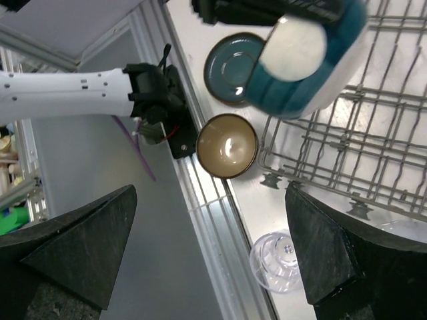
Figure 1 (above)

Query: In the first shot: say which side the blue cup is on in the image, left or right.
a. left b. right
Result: b. right
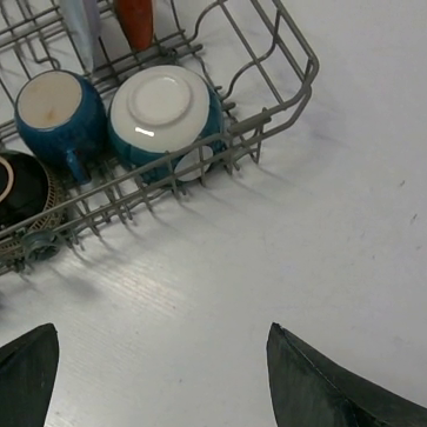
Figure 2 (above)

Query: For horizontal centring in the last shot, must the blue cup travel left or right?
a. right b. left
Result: a. right
